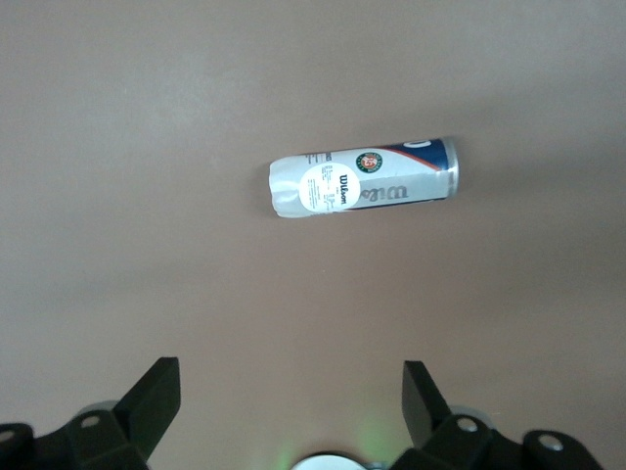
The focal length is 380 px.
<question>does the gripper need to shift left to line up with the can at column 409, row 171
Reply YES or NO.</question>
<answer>NO</answer>
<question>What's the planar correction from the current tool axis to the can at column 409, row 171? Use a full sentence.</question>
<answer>The alignment correction needed for the can at column 409, row 171 in the tool frame is 4.5 in to the right and 4.5 in up.</answer>
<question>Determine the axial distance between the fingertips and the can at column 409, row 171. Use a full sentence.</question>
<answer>The along-axis distance from the fingertips to the can at column 409, row 171 works out to 10.9 in.</answer>
